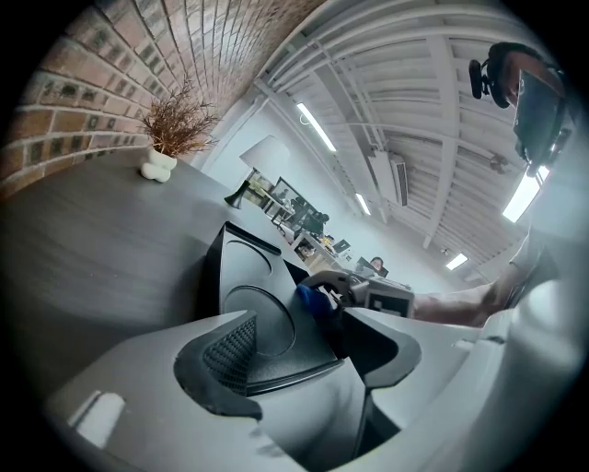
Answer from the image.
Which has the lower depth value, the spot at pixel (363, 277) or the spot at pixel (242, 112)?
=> the spot at pixel (363, 277)
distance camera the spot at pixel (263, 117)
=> 2643 mm
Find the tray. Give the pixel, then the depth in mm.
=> (249, 295), 152 mm
